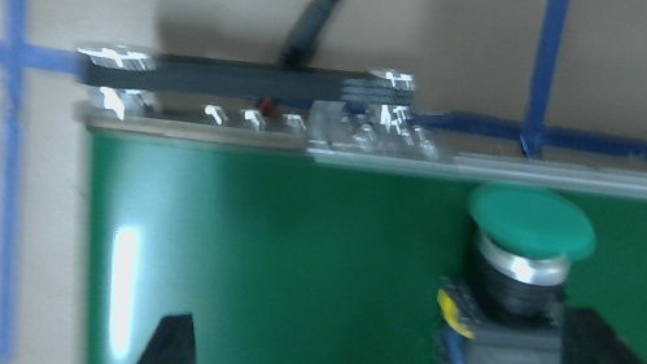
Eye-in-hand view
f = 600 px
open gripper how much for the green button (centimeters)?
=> My estimate is 2.5 centimeters.
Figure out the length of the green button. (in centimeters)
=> It's 4.5 centimeters long.
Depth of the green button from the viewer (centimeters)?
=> Somewhere near 21.5 centimeters.
